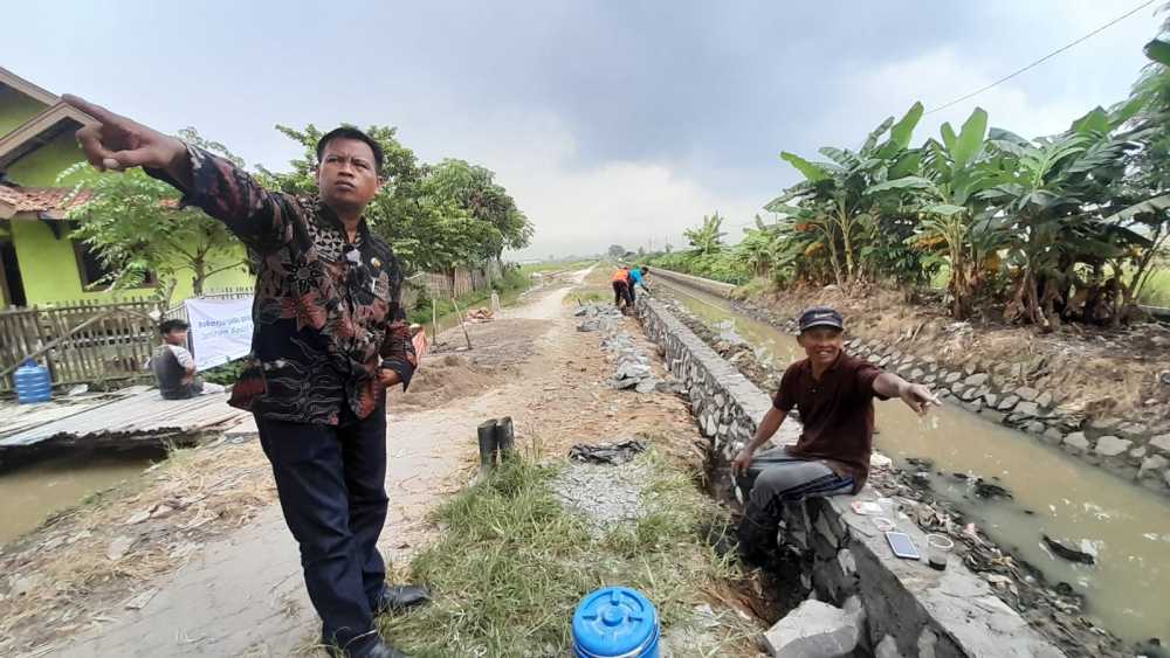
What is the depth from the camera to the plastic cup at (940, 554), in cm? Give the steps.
Opposite edges: (939, 533), (939, 570)
Real span across the line of sight: about 14.5 cm
Span in pixels = 570 - 533 = 37 px
Focal length: about 460 px
Depth = focal length * real span / span in pixels = 460 * 14.5 / 37 = 180.3 cm
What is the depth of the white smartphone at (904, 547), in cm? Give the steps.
Opposite edges: (885, 532), (920, 559)
Real span across the line of sight: about 18.2 cm
Span in pixels = sqrt((920 - 885)^2 + (559 - 532)^2) = 44 px
Depth = focal length * real span / span in pixels = 460 * 18.2 / 44 = 190.3 cm
